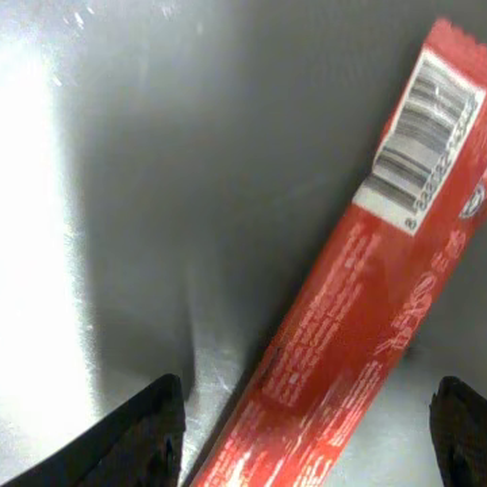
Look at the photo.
Prompt: How far off are the gripper fingertips from the package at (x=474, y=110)? In mm, please. No need to be exact.
Response: 71 mm

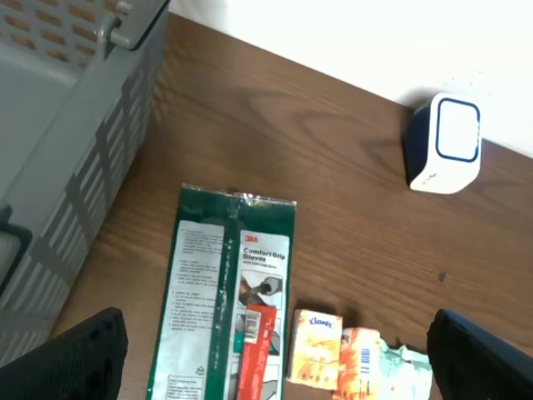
Prompt: How far off are the gripper fingertips from the package at (x=233, y=231)? In mm, please. No need to be exact.
Response: 330 mm

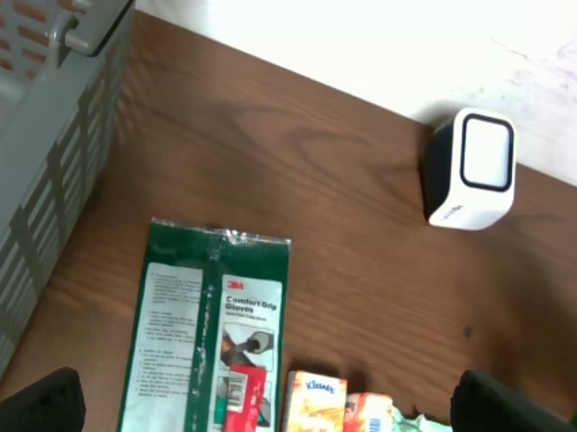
Prompt: How far off are the gripper fingertips from the package at (x=214, y=272)? In mm, please. No need to be exact.
Response: 332 mm

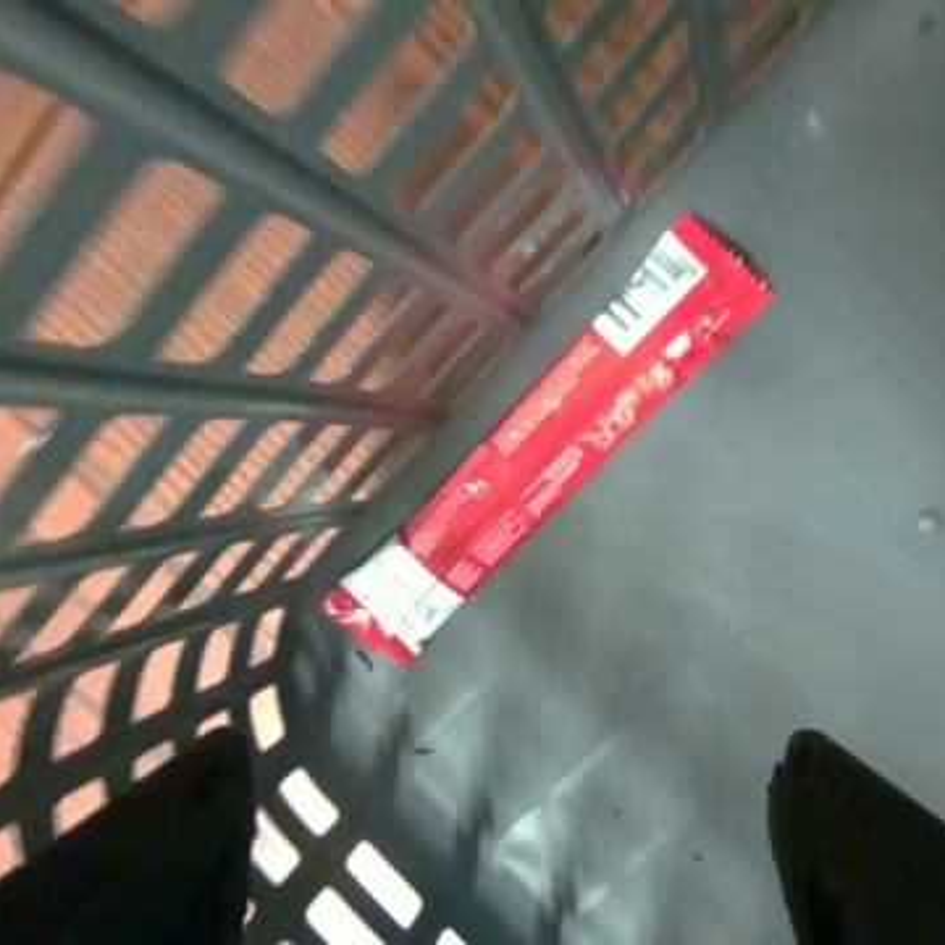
Prompt: How far off are the gripper fingertips from the package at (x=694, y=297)? In mm, please. No need to be exact.
Response: 175 mm

